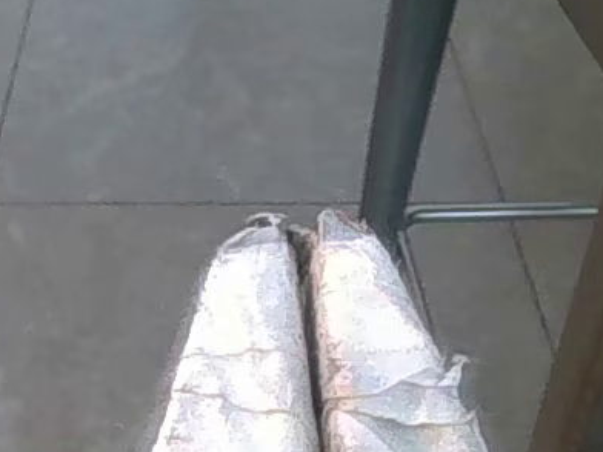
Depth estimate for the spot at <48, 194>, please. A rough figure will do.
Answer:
It's about 113 centimetres away.
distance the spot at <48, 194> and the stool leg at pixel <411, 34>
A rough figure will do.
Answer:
Best guess: 54 centimetres.
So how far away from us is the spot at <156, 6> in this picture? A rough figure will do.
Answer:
Looks like 146 centimetres.
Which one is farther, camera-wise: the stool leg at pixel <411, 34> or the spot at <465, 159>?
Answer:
The spot at <465, 159> sits farther back.
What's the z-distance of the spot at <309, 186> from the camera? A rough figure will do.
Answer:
Depth: 117 centimetres.
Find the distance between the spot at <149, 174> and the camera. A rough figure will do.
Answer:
Depth: 117 centimetres.
